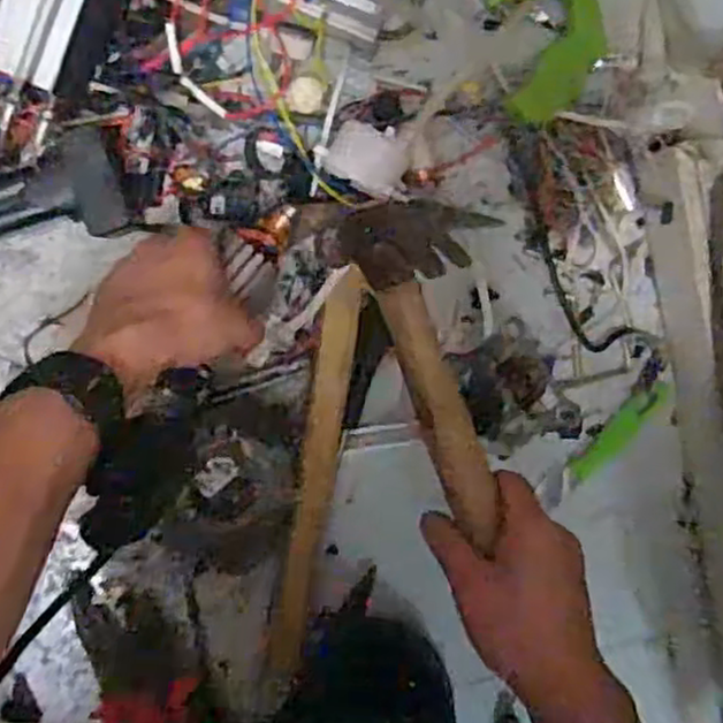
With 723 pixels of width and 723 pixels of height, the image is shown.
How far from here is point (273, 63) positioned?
61.3cm

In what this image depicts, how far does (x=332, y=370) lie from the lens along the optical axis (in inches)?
24.71

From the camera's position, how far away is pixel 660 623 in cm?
71.6

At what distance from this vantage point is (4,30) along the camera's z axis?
56.5 cm

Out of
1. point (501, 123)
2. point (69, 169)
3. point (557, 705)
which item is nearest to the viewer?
point (557, 705)

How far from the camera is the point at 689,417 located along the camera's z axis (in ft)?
2.260

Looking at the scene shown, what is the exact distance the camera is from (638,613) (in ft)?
2.361

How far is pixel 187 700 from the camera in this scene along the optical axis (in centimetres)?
65.1

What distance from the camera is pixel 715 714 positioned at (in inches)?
27.57

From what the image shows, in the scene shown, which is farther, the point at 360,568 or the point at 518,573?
the point at 360,568

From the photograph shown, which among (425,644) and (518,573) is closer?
(518,573)

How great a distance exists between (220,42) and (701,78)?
0.373m

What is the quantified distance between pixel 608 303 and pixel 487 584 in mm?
266

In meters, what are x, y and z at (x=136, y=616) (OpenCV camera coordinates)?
(-0.164, 0.183, 0.640)

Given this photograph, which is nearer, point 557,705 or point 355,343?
point 557,705

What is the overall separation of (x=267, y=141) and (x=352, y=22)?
4.45 inches

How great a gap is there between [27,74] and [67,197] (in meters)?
0.093

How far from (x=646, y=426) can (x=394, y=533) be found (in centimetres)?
23.0

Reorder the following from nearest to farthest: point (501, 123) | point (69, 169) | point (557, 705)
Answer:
point (557, 705) < point (69, 169) < point (501, 123)

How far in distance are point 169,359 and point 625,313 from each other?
382 millimetres

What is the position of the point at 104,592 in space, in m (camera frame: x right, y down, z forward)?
(-0.186, 0.164, 0.633)

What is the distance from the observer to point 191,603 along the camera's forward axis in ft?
2.130

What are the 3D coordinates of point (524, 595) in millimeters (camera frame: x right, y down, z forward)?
(97, 135, 511)
